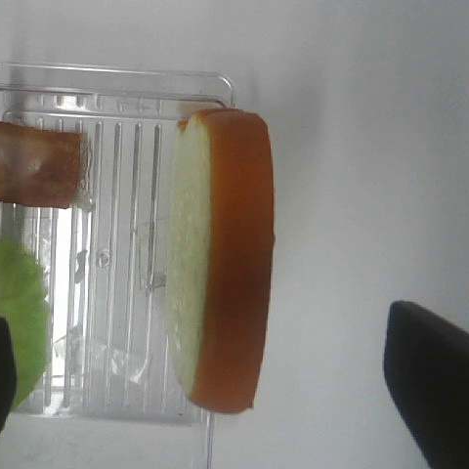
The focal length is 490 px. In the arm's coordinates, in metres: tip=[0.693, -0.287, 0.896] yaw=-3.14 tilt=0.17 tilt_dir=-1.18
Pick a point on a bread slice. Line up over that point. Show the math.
Bread slice: pixel (221, 248)
Going straight down, the gripper lands at: (195, 309)
Offset right in the image ≈ 0.007 m
Offset up in the image ≈ 0.018 m
Image right, in the arm's axes = (cos(yaw), sin(yaw)) = (cos(-3.14), sin(-3.14)) = (-1.000, -0.002)
Image up, in the arm's axes = (-sin(yaw), cos(yaw)) = (0.002, -1.000)
Move = offset right · image right + offset up · image up = 0.007 · (-1.000, -0.002) + 0.018 · (0.002, -1.000) = (-0.007, -0.018) m
Target = tip + move = (0.693, -0.287) + (-0.007, -0.018) = (0.686, -0.305) m
Distance to move = √((-0.007)² + (-0.018)²) = 0.019 m
Lined up already (within 0.02 m)? 0.019 < 0.02, so yes
